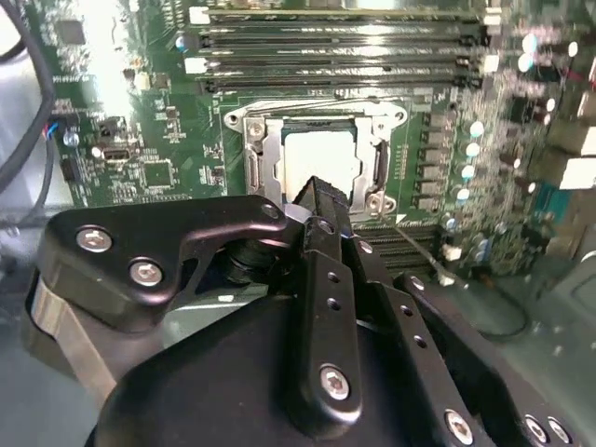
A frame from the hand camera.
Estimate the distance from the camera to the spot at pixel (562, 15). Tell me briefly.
7.8 in.
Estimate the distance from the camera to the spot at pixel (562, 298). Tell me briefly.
8.4 in.
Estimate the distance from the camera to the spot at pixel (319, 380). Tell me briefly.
2.5 in.
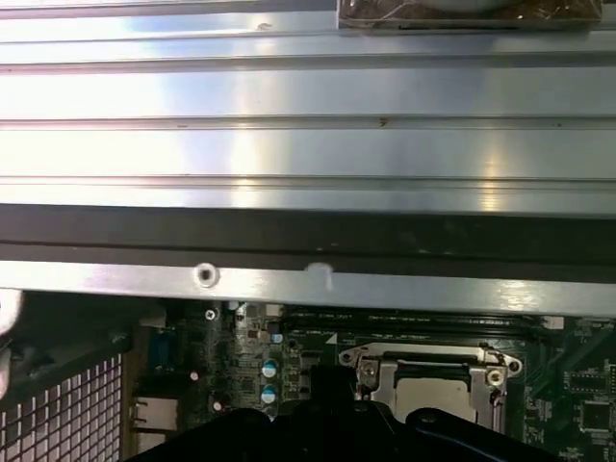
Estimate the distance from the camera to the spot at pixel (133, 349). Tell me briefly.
8.1 in.
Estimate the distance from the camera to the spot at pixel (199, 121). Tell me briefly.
9.9 in.
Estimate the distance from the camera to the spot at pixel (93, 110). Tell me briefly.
10.1 in.
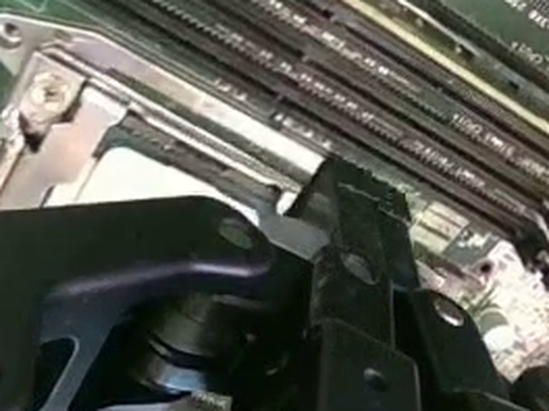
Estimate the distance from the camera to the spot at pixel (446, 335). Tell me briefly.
4.8 in.
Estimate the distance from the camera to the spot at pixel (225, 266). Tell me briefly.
4.2 in.
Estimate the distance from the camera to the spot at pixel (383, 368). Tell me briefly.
3.8 in.
